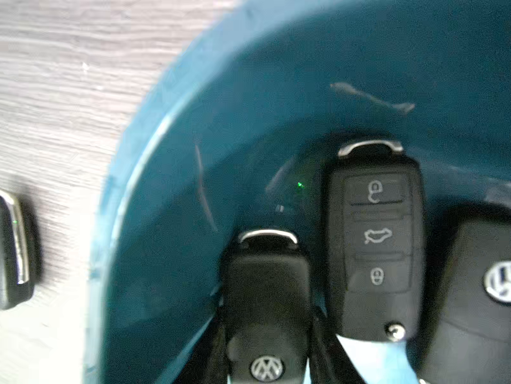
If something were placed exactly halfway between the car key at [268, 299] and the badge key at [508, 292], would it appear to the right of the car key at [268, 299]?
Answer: yes
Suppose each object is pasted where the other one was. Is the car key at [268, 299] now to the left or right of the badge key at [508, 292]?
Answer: right
